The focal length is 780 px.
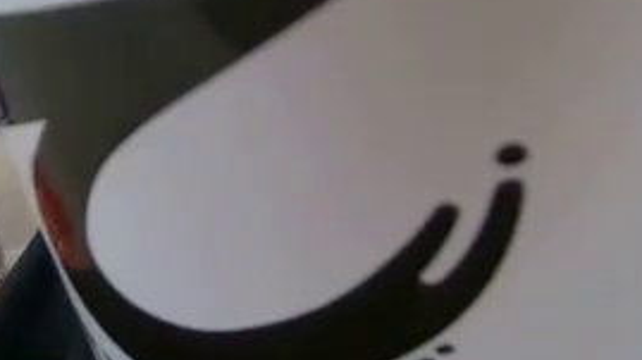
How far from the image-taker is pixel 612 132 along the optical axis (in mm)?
49

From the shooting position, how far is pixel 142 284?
0.06m

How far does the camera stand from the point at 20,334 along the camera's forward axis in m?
0.09

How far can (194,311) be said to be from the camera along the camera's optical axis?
0.06 metres

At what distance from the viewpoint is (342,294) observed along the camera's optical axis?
2.23 inches

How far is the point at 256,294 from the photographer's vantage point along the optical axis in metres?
0.06

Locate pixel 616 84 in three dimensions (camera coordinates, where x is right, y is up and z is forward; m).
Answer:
(0.017, 0.006, 0.047)

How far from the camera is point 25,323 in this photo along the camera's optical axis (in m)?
0.09

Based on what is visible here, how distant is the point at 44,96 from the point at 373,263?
25 millimetres

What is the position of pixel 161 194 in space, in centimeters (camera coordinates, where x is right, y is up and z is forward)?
(-1.1, -0.1, 5.4)

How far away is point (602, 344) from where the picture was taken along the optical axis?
0.203 ft

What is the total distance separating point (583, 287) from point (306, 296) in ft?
0.07

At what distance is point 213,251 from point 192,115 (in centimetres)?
1.1

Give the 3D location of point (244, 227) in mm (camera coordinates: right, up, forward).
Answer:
(-5, -3, 54)

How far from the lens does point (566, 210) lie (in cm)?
5.2
